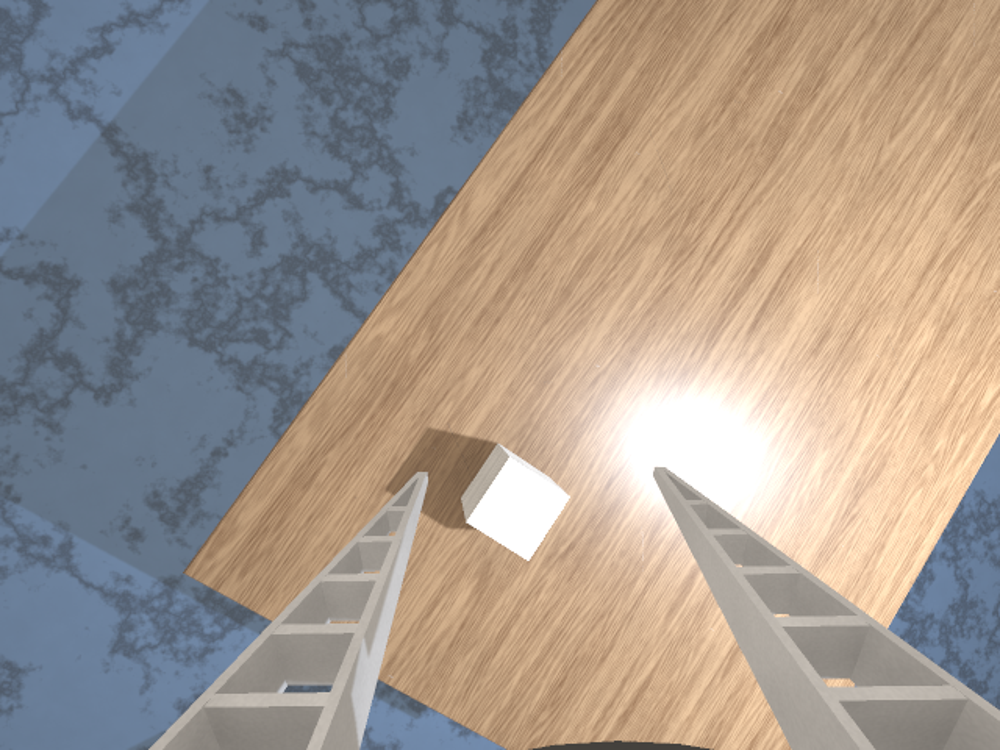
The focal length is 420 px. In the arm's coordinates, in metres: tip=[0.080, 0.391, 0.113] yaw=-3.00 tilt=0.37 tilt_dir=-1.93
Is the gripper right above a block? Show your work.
Block: at (513, 502)
Going straight down, the gripper lands at: (479, 412)
Offset right in the image ≈ 0.018 m
Offset up in the image ≈ -0.062 m
Image right, in the arm's axes = (cos(yaw), sin(yaw)) = (cos(-3.00), sin(-3.00)) = (-0.990, -0.141)
Image up, in the arm's axes = (-sin(yaw), cos(yaw)) = (0.141, -0.990)
Move = offset right × image right + offset up × image up = 0.018 × (-0.990, -0.141) + (-0.062) × (0.141, -0.990) = (-0.027, 0.059) m
Goal = tip + move = (0.080, 0.391) + (-0.027, 0.059) = (0.053, 0.450) m
Length of the move = √((-0.027)² + 0.059²) = 0.065 m
Lined up (within 0.02 m)? 0.065 ≥ 0.02, so no
